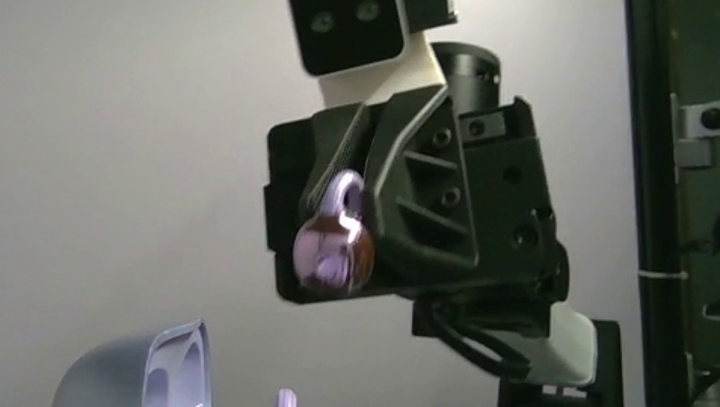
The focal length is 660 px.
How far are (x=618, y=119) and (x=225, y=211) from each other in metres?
0.448

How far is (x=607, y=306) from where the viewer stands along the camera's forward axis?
2.505ft

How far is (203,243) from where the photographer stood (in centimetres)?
73.1

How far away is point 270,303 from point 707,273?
46.8cm

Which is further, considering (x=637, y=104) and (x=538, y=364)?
(x=637, y=104)

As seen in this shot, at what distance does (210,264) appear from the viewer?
731 mm

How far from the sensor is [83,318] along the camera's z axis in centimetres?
71.8

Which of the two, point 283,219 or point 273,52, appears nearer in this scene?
point 283,219

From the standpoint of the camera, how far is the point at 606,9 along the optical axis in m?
0.765

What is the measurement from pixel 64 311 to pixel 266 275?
0.777 ft

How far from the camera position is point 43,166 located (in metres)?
0.715

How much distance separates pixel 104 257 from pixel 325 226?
2.063 ft

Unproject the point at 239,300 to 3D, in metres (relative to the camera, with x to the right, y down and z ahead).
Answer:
(-0.138, 0.110, 0.734)

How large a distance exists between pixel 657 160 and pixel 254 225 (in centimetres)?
43.7

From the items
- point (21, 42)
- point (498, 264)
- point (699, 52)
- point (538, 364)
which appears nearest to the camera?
point (498, 264)

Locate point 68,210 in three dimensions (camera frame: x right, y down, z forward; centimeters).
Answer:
(-33.5, 0.8, 71.8)

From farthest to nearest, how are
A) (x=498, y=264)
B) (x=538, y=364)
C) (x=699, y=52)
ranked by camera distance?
(x=699, y=52), (x=538, y=364), (x=498, y=264)

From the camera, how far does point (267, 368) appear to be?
2.414ft

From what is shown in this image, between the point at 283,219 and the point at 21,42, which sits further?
the point at 21,42

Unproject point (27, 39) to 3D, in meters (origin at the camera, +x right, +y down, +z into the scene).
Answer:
(-0.385, -0.190, 0.714)

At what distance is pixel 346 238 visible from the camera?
162 mm

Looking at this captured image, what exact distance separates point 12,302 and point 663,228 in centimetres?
72.1

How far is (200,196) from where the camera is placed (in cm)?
73.1
